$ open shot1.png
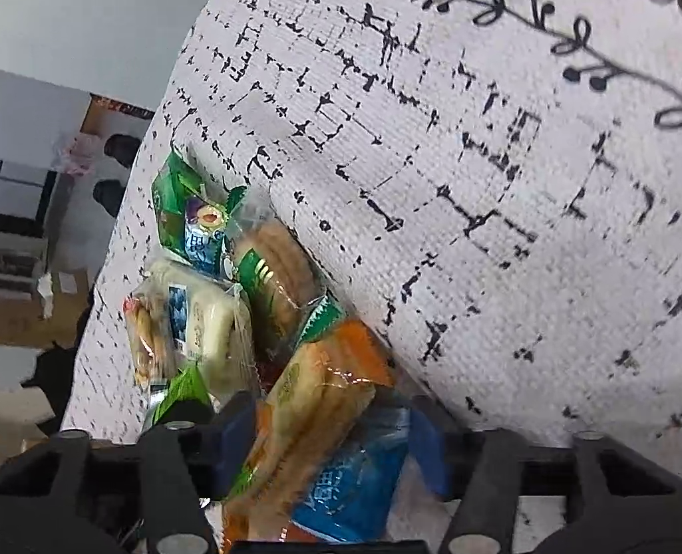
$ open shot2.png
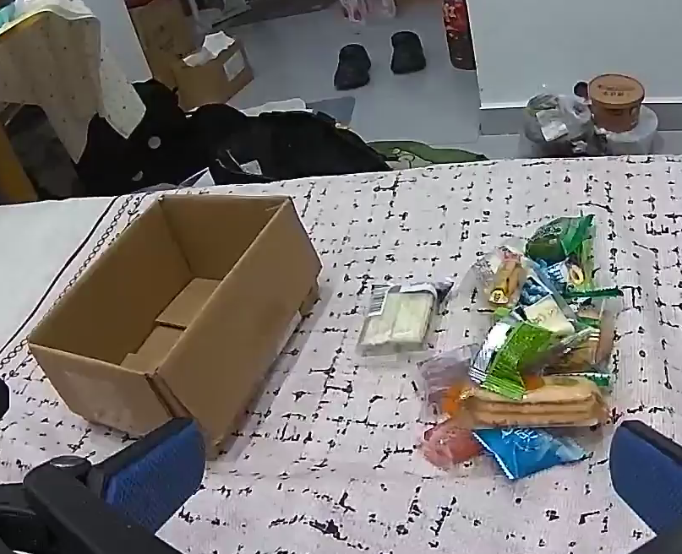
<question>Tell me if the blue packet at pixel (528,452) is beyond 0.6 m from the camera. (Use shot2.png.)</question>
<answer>No</answer>
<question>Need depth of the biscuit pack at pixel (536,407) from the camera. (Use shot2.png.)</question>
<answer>About 0.361 m.</answer>
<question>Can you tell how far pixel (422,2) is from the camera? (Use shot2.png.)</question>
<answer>Looks like 2.501 m.</answer>
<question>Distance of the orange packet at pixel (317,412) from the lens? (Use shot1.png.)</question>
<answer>0.162 m or so.</answer>
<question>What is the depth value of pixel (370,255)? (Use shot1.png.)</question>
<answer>0.170 m, roughly.</answer>
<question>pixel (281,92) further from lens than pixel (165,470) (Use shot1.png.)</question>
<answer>Yes</answer>
